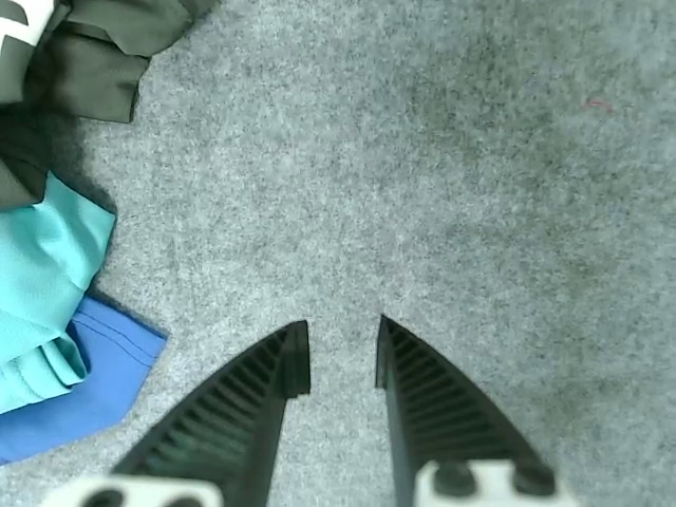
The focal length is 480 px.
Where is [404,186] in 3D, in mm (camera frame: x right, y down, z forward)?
(32, -31, 221)

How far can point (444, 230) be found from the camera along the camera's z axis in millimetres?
226

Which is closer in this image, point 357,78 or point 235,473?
point 235,473

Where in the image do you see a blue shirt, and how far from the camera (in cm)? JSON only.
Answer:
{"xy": [85, 392], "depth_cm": 24.6}

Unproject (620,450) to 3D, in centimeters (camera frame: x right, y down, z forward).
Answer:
(14.9, 10.3, 25.0)

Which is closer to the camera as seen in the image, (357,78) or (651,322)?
(357,78)

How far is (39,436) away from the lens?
23.8 cm

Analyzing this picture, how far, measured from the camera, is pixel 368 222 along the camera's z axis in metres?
0.23

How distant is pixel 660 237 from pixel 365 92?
6.03 inches

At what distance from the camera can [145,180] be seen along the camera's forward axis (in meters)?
0.22

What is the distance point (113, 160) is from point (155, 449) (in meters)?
0.17

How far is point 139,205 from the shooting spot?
0.741 feet

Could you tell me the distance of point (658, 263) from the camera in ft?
0.74

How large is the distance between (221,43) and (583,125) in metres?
0.16

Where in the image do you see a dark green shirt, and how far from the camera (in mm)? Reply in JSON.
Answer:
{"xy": [101, 52], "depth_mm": 199}

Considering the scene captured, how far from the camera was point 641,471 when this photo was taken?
0.25 m

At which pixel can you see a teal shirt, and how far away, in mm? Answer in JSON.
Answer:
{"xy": [43, 276], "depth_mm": 210}

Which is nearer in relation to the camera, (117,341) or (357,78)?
(357,78)

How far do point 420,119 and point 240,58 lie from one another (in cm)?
8.4

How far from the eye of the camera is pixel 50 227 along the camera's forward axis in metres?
0.21
